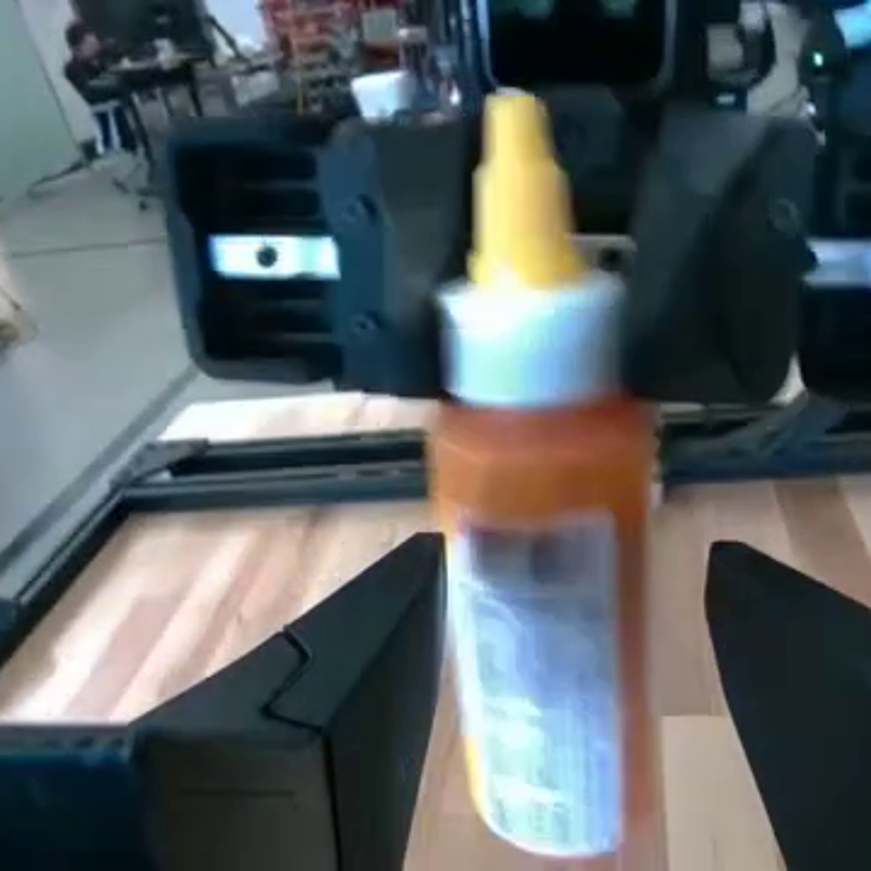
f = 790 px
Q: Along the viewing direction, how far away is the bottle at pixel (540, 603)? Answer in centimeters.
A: 11 centimetres
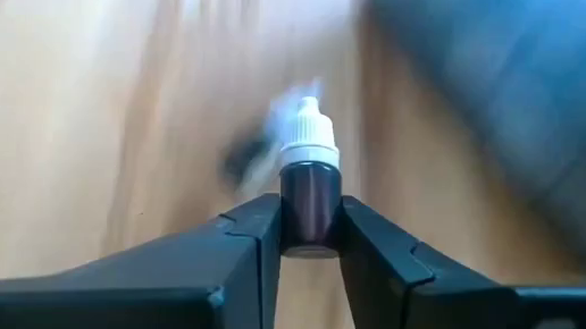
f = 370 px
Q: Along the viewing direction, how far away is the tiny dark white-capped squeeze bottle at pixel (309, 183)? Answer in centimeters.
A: 10 centimetres
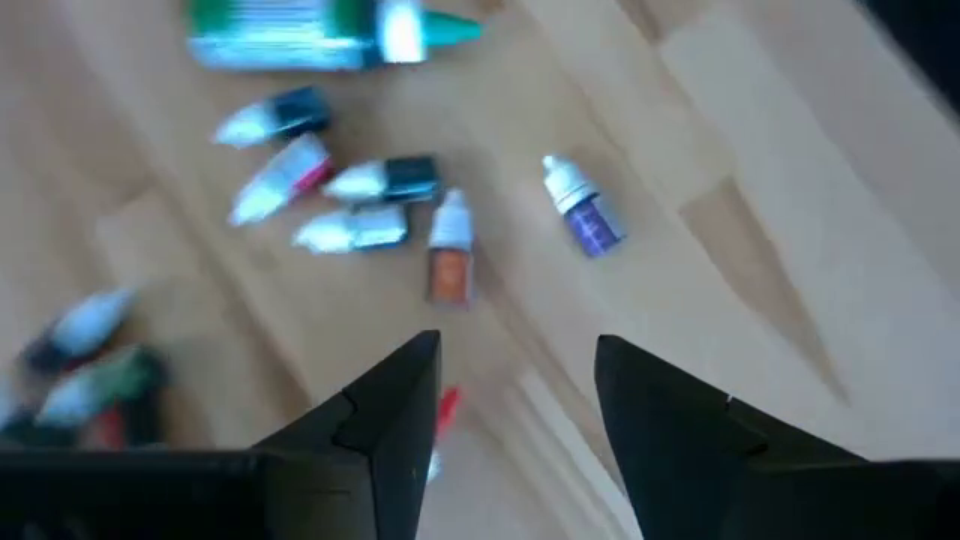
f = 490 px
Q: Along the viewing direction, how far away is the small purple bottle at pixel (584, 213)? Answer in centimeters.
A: 20 centimetres
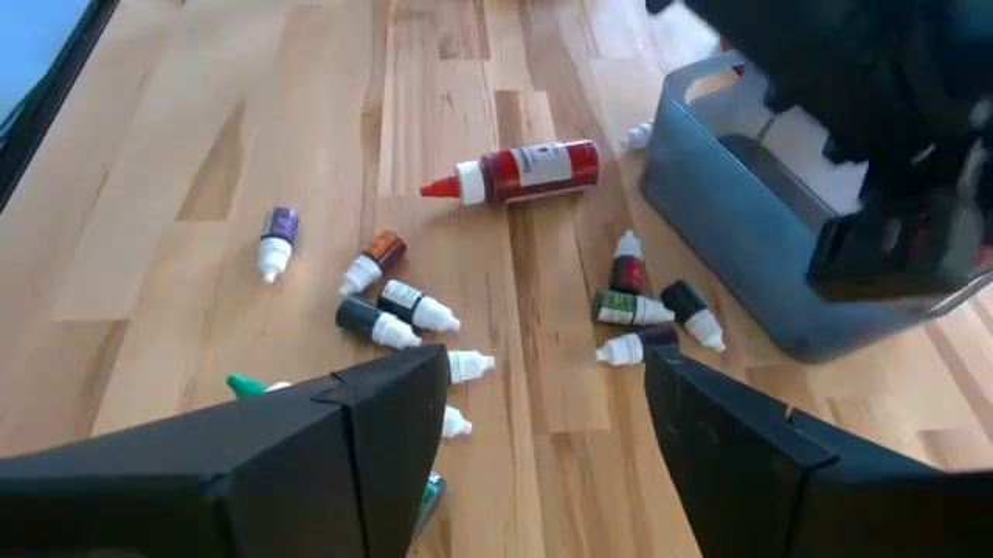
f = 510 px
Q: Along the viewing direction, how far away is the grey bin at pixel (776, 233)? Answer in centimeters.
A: 27 centimetres
